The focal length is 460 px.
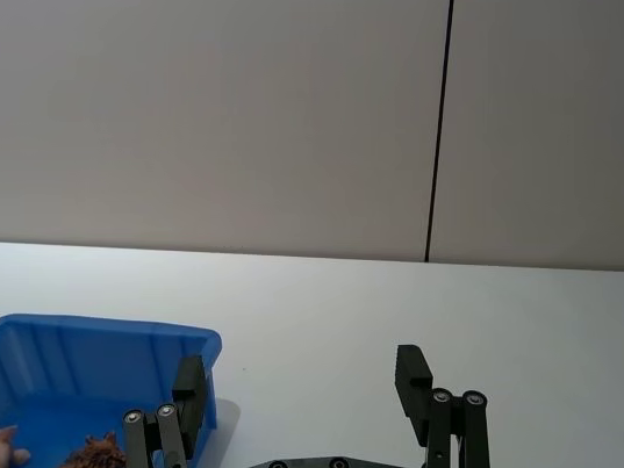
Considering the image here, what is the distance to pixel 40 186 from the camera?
59.0 centimetres

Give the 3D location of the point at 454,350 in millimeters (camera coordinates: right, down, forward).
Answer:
(127, 104, 410)

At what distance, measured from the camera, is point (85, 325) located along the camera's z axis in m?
0.321

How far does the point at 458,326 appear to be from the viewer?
443 millimetres

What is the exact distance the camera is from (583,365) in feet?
1.285

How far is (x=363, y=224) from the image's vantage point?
561 millimetres

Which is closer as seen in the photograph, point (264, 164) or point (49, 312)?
point (49, 312)

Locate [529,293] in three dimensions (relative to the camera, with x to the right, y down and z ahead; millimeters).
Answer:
(231, 63, 496)

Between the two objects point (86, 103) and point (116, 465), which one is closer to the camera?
point (116, 465)

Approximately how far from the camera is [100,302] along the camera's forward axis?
48.4cm

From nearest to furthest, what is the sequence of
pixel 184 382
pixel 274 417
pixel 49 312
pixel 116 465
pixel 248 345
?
pixel 184 382 < pixel 116 465 < pixel 274 417 < pixel 248 345 < pixel 49 312

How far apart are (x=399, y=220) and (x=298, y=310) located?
17.4 cm

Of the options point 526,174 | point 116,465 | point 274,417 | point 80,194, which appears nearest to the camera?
point 116,465

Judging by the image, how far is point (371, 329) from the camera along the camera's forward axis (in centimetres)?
43.9

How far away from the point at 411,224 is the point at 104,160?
0.391 m

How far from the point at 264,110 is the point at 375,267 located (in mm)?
224

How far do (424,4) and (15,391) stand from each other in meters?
0.505

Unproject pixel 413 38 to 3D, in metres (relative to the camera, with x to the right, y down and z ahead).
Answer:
(0.103, -0.199, 0.476)

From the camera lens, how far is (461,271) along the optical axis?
0.539 meters

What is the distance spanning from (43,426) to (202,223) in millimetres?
312

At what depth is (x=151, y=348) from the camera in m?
0.320

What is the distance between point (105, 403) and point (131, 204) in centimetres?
30.7

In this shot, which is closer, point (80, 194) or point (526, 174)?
point (526, 174)
